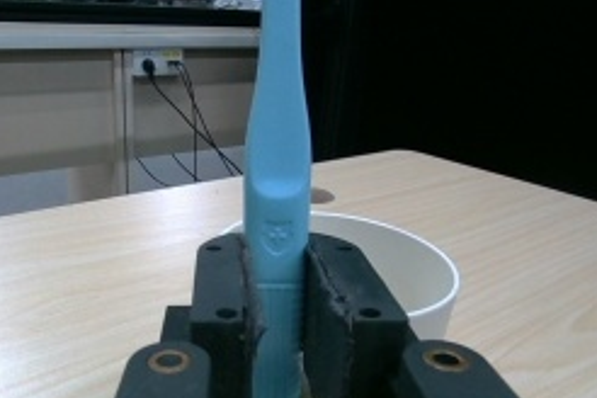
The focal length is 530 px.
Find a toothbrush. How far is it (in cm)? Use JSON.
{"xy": [277, 173], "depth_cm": 9.4}
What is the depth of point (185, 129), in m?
1.824
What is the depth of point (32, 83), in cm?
143.8
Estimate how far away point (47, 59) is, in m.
1.433
